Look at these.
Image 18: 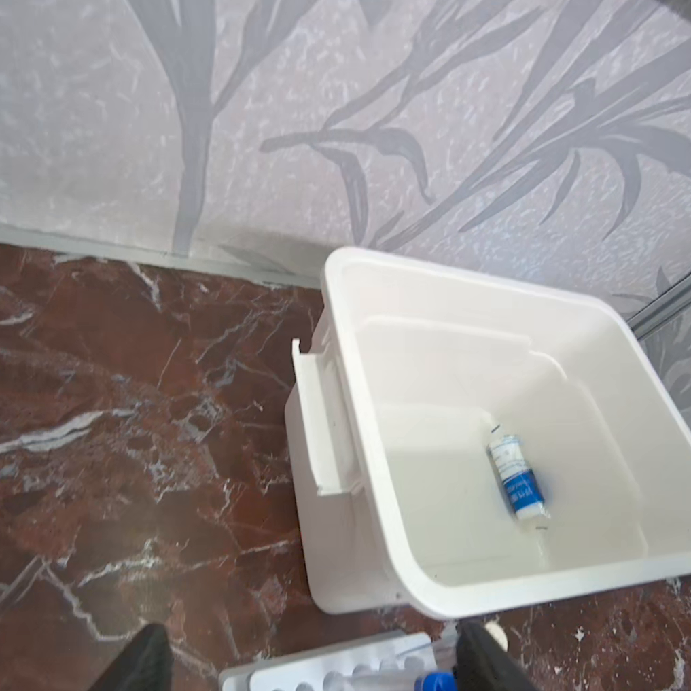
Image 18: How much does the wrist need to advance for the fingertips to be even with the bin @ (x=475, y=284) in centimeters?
roughly 31.6 centimeters
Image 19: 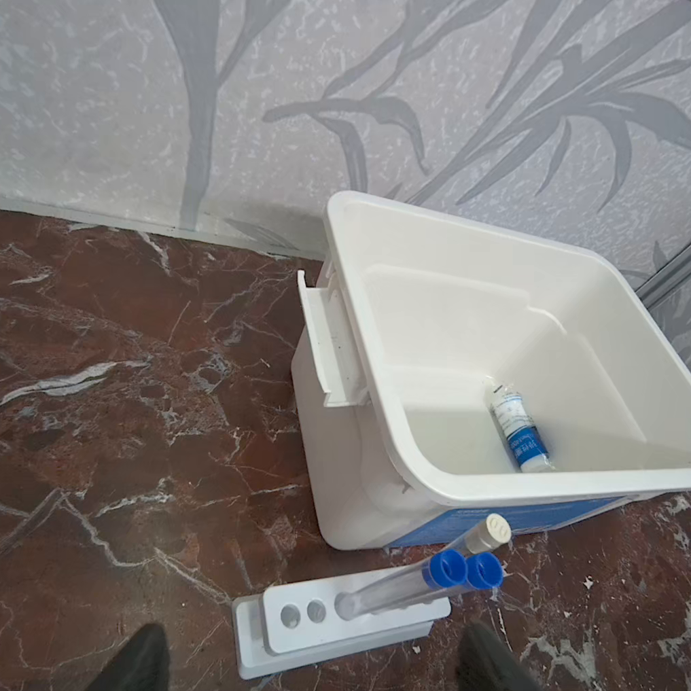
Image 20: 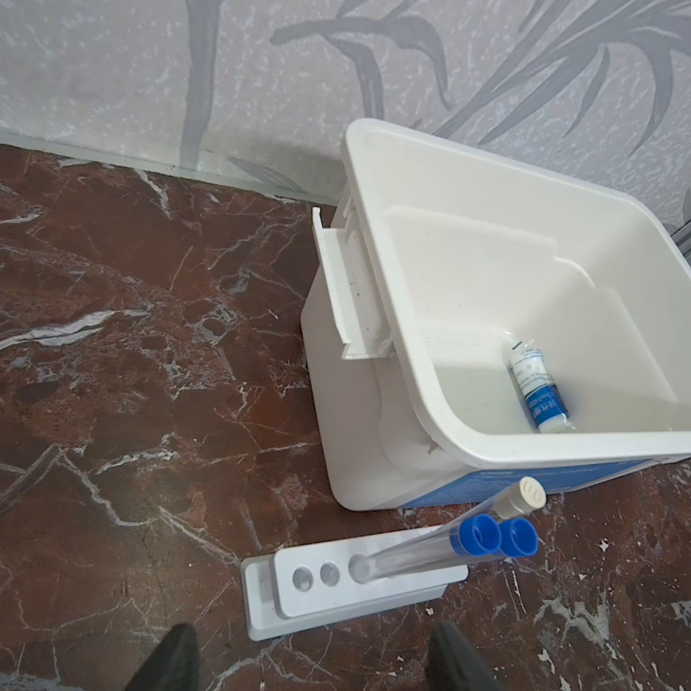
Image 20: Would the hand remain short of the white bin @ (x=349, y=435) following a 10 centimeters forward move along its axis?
yes
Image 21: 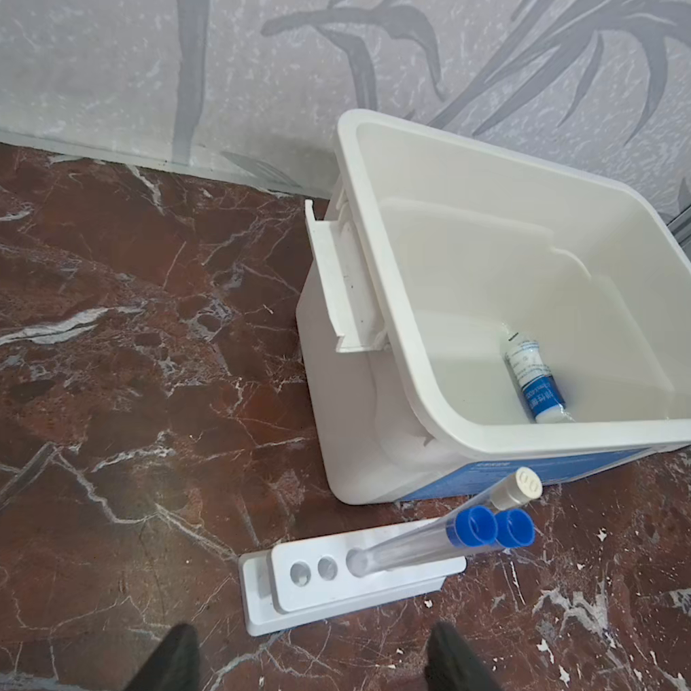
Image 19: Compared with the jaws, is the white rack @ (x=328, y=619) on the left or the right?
right
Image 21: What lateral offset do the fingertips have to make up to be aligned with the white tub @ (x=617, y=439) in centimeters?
16.9 centimeters right
